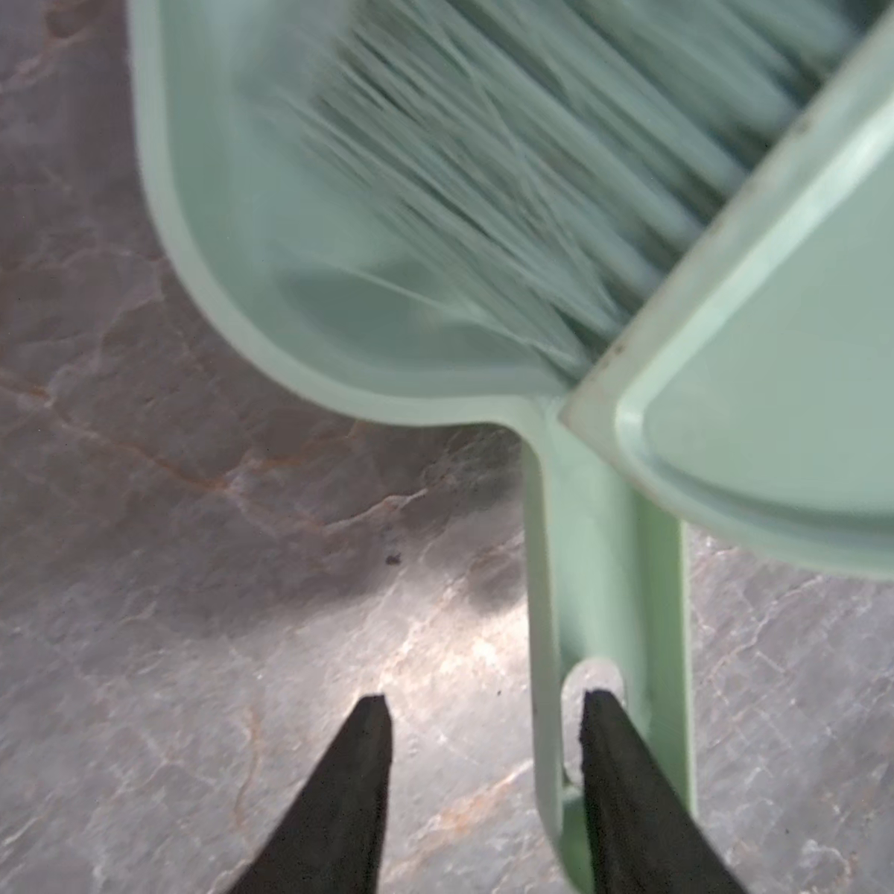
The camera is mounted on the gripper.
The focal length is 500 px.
Would the jaws have to travel up or down in the wrist-cam image to be aimed directly at the dustpan?
a) up
b) down
a) up

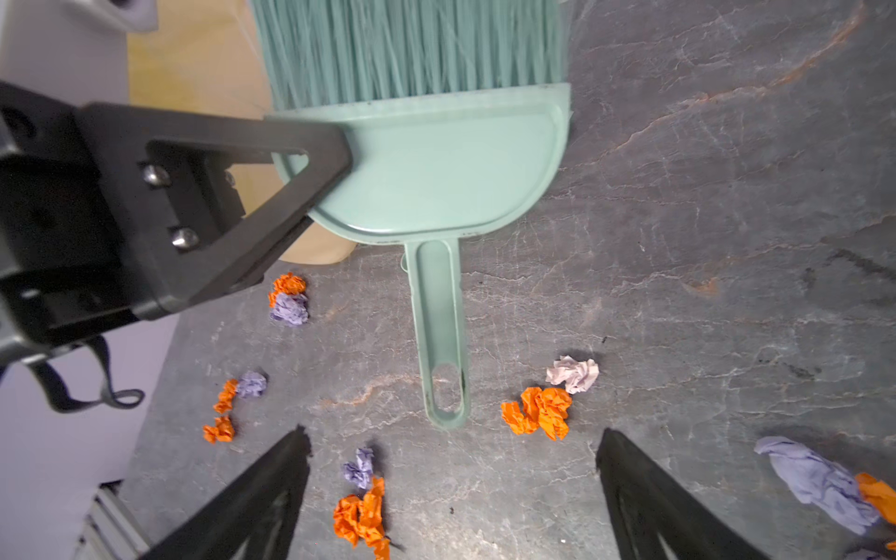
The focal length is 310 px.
Would the jaws have to travel up or down in the wrist-cam image to be aimed directly at the mint green brush?
a) down
b) up
b) up

